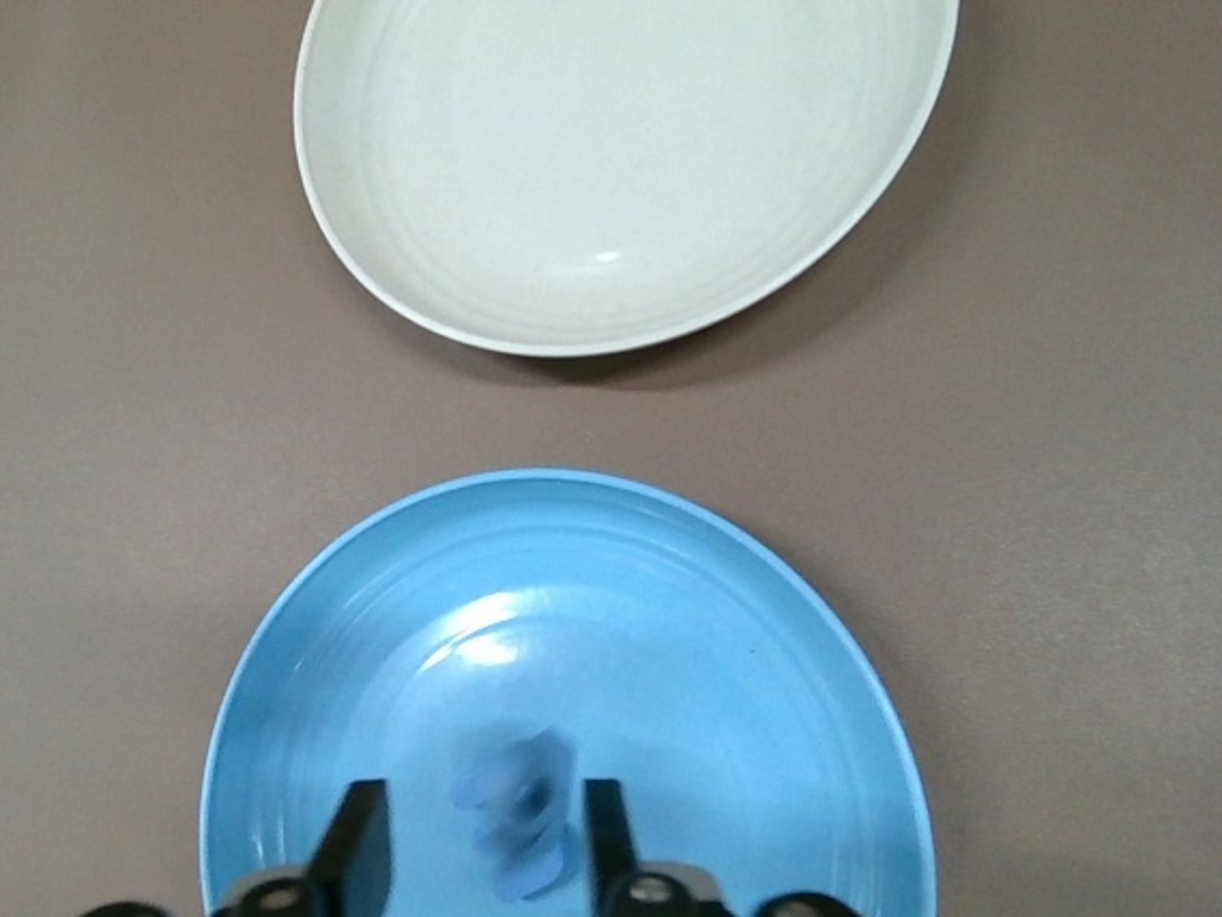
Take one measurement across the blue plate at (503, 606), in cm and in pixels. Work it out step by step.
True size ≈ 19.7 cm
Edges: (202, 801), (882, 689)
Size in the image = √((882 - 202)² + (801 - 689)²) = 689 px
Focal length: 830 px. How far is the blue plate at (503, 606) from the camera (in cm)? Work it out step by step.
Distance = focal length · true size / size in the image = 830 · 19.7 / 689 = 23.7 cm
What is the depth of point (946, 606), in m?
0.225
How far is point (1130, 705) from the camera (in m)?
0.209
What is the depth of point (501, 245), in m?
0.277
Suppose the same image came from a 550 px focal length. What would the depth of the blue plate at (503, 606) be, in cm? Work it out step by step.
Distance = focal length · true size / size in the image = 550 · 19.7 / 689 = 15.7 cm
